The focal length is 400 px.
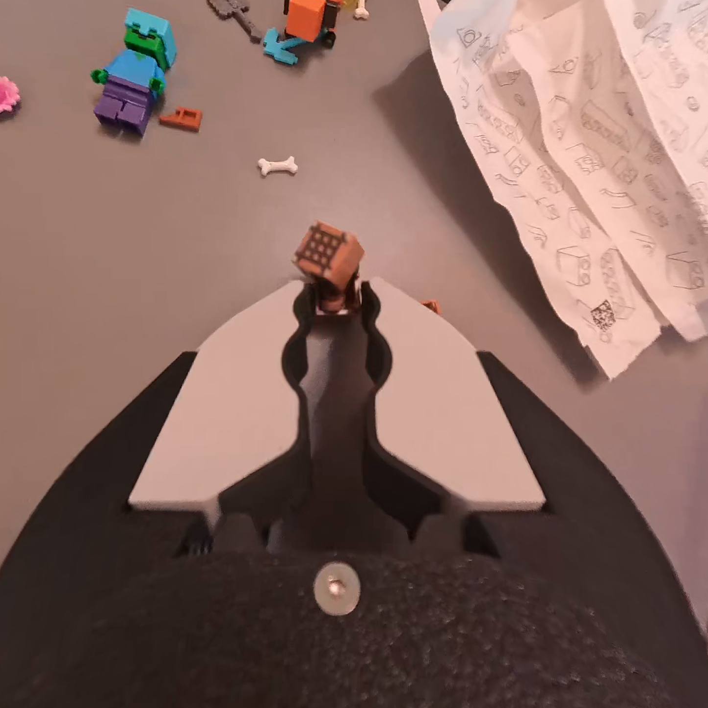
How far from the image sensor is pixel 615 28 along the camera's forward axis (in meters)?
0.158

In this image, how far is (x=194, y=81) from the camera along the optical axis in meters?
0.148

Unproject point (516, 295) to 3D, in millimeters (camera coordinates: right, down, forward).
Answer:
(69, -26, 170)

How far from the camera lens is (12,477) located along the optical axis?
118 millimetres

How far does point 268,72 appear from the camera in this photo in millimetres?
157

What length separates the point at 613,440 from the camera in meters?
0.171

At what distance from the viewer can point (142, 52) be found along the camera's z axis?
0.443ft

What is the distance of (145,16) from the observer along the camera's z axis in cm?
13.1

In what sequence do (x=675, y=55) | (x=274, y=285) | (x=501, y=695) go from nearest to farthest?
(x=501, y=695) → (x=274, y=285) → (x=675, y=55)

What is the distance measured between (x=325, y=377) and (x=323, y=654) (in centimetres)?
10.1

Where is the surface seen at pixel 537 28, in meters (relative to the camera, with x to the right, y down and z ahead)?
(0.081, -0.145, 0.164)

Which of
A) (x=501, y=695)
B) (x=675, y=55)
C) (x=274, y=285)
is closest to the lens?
(x=501, y=695)

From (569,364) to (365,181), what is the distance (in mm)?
115

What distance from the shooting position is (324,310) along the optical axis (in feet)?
0.448

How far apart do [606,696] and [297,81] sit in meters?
0.199

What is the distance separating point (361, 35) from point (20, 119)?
0.148 metres

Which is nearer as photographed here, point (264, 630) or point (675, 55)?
point (264, 630)

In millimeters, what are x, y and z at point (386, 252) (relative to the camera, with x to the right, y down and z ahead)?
(13, -43, 159)

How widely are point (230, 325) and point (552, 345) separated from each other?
0.135m

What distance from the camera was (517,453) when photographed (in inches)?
2.94

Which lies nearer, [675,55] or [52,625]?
[52,625]
